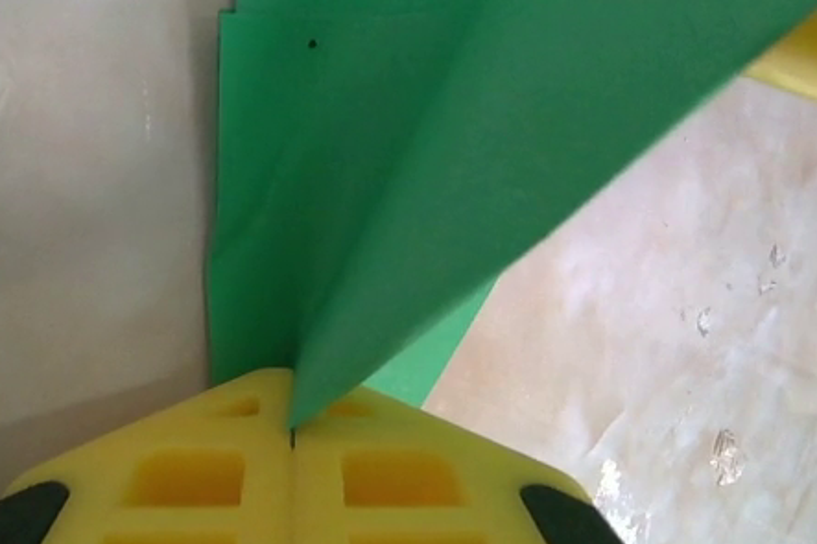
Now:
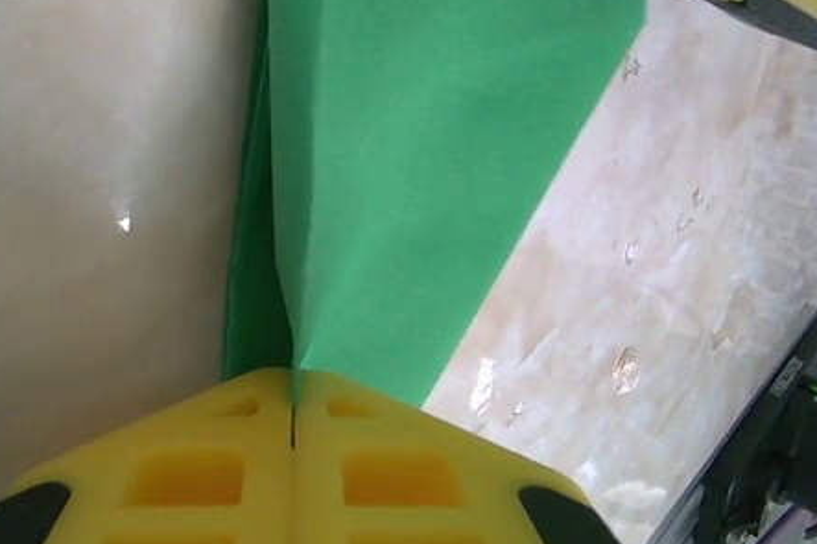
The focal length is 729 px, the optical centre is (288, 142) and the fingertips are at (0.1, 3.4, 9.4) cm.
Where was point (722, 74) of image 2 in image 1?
[777, 124]
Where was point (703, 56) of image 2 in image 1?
[749, 107]
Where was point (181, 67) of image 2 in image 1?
[152, 158]
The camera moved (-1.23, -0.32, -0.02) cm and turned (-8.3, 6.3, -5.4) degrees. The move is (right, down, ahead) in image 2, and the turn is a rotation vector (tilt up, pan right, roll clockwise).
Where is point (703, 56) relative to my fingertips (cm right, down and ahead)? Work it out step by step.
In image 1: (749, 107)
Lens distortion: small
Without the rotation = (749, 107) rotated by (8.3, -6.3, 5.4) degrees = (655, 43)
Parallax in x = 655 - 703 = -48 px
Pixels from centre = 655 - 288 = 367 px
Depth = (focal length × move right - pixels from centre × move ahead) / parallax = (729 × (-1.23) - 367 × (-0.02)) / (-48) = (-896.67 - (-7.34)) / (-48) = -889.33 / (-48) = 18.5 cm
Right of the camera ≈ 10.7 cm
Down from the camera ≈ -2.2 cm
From the fingertips = (right, down, depth) - fingertips = (10.7, -2.2, 18.5) - (0.1, 3.4, 9.4) = (10.6, -5.6, 9.1) cm
Between the fingers? no
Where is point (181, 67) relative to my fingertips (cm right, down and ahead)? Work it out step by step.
In image 1: (152, 158)
Lens distortion: small
Without the rotation = (152, 158) rotated by (8.3, -6.3, 5.4) degrees = (69, 34)
Parallax in x = 69 - 181 = -112 px
Pixels from centre = 69 - 288 = -219 px
Depth = (focal length × move right - pixels from centre × move ahead) / parallax = (729 × (-1.23) - (-219) × (-0.02)) / (-112) = (-896.67 - 4.38) / (-112) = -901.05 / (-112) = 8.0 cm
Right of the camera = (x - centre x) × depth / focal length = (181 - 288) × 8.0 / 729 = -1.2 cm
Down from the camera = (y - centre y) × depth / focal length = (67 - 142) × 8.0 / 729 = -0.8 cm
From the fingertips = (right, down, depth) - fingertips = (-1.2, -0.8, 8.0) - (0.1, 3.4, 9.4) = (-1.3, -4.2, -1.4) cm
Between the fingers? no
